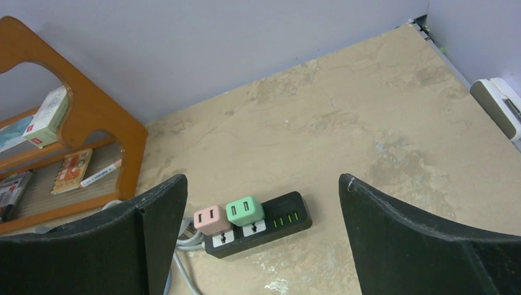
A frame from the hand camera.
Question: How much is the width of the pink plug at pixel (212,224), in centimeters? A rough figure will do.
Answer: 4 centimeters

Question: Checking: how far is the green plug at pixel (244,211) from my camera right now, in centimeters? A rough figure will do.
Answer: 34 centimeters

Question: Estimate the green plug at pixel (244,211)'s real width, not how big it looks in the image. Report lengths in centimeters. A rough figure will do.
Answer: 5 centimeters

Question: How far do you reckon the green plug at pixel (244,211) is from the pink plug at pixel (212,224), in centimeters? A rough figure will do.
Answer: 5 centimeters

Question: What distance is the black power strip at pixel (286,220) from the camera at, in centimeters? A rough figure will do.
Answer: 37 centimeters

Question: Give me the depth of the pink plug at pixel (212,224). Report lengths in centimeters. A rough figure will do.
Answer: 36 centimeters

